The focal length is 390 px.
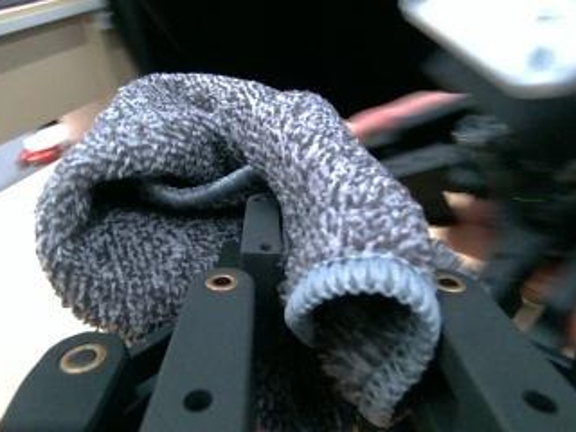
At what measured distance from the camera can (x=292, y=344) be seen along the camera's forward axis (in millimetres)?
85

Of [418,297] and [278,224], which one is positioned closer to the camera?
[418,297]

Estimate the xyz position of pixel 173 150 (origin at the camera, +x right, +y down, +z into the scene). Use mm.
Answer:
(-27, -15, 91)

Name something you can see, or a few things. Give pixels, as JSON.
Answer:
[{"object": "ribbed cuff", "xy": [362, 288]}]

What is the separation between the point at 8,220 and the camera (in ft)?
1.329

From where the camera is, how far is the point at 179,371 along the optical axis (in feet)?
0.177

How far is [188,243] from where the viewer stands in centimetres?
10.0

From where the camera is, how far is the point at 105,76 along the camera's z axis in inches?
67.96

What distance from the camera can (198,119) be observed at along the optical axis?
9.4 centimetres

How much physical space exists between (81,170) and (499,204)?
0.397 feet

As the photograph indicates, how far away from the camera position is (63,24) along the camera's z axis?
152.1 centimetres

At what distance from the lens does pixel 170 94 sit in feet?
0.326

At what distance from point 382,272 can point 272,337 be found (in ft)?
0.109

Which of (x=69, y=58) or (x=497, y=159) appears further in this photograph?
(x=69, y=58)

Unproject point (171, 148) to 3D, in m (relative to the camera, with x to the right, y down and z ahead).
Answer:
(-0.027, -0.016, 0.091)

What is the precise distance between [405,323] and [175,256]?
2.30 inches

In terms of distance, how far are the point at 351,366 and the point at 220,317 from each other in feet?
0.085
